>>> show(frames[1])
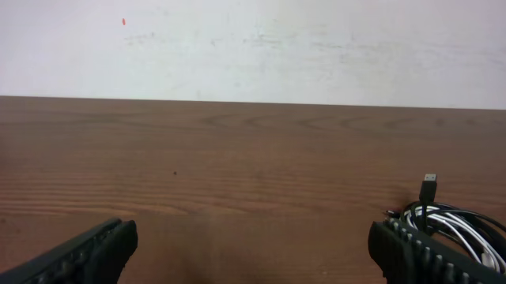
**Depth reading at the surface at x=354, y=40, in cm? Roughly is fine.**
57

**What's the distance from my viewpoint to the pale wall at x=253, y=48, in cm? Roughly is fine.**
56

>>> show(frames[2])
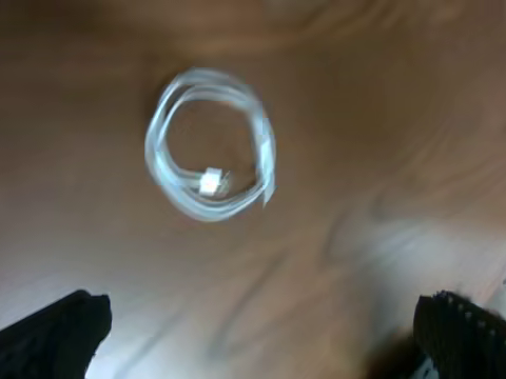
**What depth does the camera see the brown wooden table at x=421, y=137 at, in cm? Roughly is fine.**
45

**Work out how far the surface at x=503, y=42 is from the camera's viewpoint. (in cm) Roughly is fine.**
59

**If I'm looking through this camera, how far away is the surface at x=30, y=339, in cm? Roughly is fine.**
7

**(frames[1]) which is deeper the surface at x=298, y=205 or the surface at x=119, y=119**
surface at x=119, y=119

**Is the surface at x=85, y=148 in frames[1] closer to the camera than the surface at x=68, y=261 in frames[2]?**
No.

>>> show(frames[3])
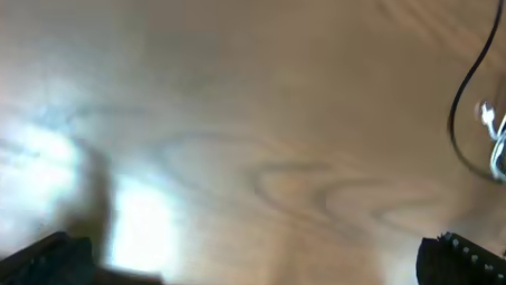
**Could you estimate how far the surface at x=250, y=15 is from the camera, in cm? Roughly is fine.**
35

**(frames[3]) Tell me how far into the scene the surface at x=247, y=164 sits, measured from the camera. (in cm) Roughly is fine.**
41

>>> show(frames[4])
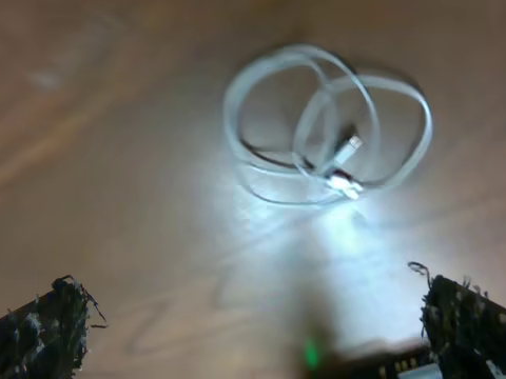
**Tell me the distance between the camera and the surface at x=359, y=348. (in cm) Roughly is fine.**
38

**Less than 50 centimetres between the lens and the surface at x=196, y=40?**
Yes.

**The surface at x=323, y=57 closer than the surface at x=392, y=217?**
Yes.

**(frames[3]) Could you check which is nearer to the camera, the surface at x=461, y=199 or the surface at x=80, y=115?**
surface at x=80, y=115

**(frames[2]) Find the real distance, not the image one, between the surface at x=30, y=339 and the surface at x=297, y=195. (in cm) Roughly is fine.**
28

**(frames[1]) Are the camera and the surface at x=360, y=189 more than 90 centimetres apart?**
No.

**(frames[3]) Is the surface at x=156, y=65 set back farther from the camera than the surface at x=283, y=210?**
No.

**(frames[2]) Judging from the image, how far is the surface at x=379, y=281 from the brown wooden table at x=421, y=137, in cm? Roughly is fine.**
20

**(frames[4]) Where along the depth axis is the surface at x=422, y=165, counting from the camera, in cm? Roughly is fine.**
26

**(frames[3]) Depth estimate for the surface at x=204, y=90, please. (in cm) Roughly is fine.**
36

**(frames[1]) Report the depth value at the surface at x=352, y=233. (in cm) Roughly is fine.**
31

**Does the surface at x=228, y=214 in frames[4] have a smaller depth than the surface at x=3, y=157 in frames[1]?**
Yes.

